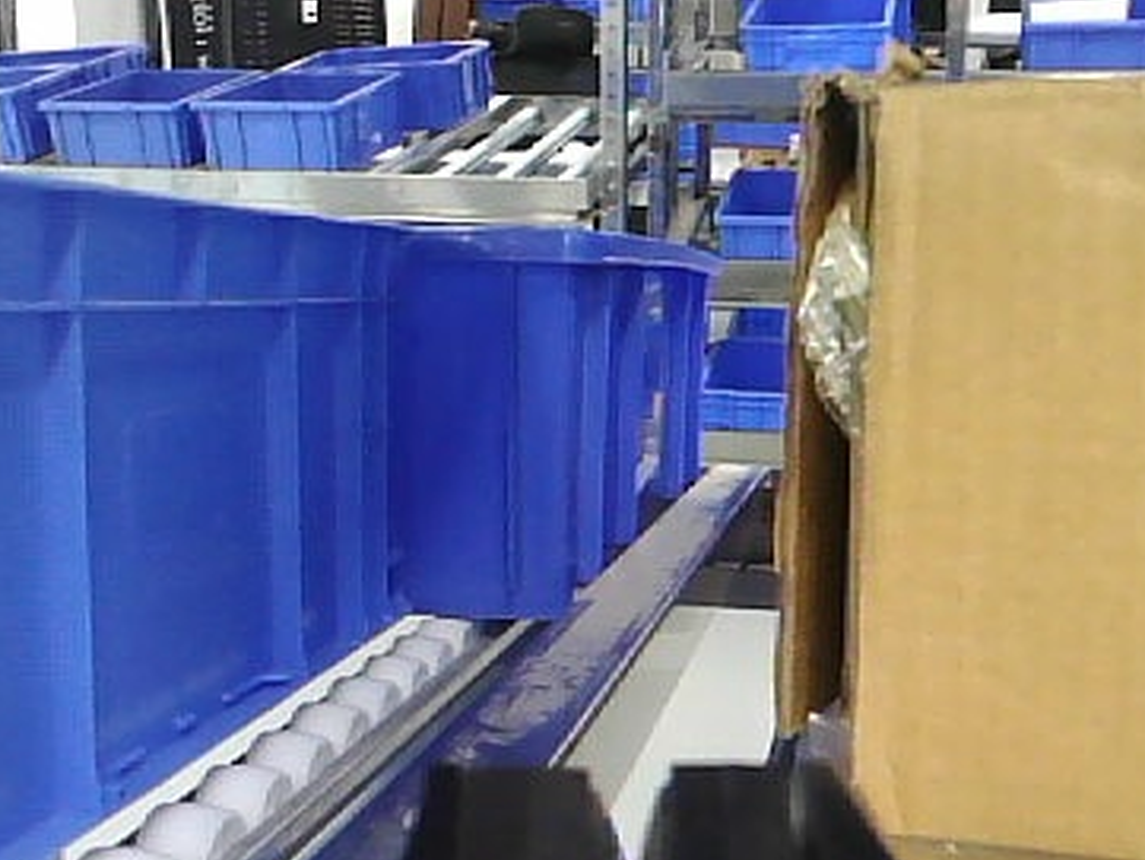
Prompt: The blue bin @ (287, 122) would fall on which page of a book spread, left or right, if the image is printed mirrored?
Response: right

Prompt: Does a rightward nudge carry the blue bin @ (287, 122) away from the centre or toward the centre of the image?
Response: toward the centre

